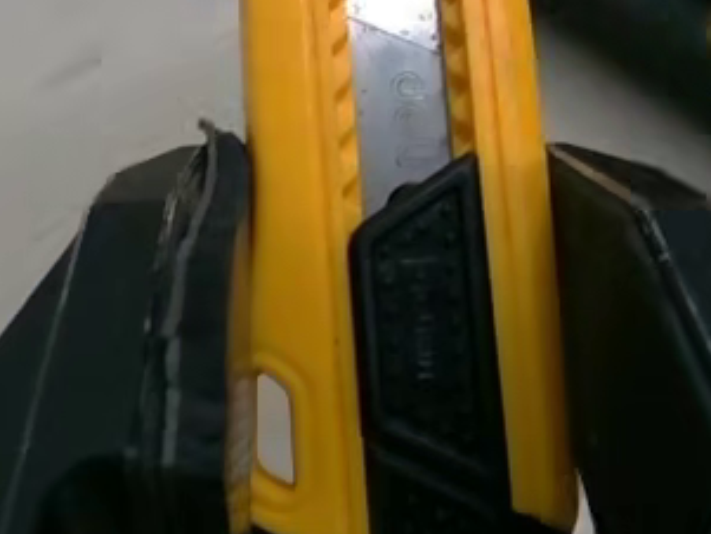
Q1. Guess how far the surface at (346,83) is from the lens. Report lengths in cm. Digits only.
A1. 9.3

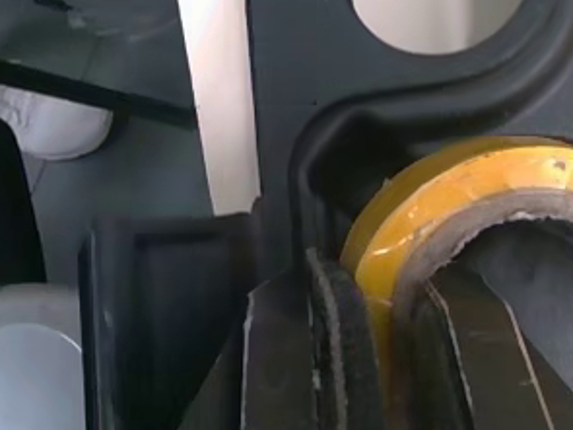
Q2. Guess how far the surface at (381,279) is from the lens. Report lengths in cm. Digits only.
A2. 8.9

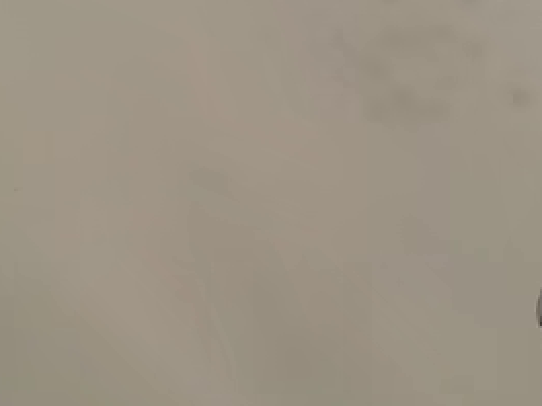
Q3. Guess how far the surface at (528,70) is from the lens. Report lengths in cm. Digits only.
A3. 24.3

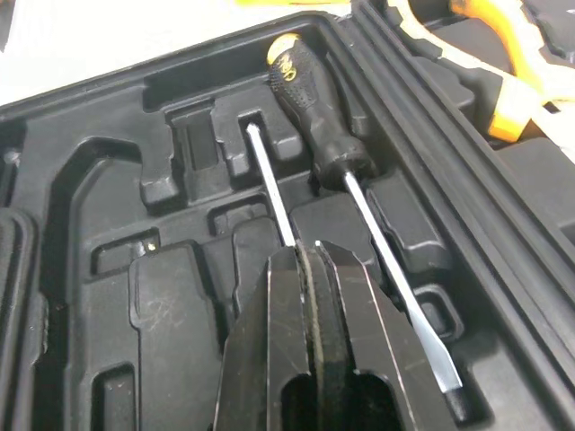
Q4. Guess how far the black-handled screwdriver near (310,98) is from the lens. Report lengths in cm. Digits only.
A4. 14.1

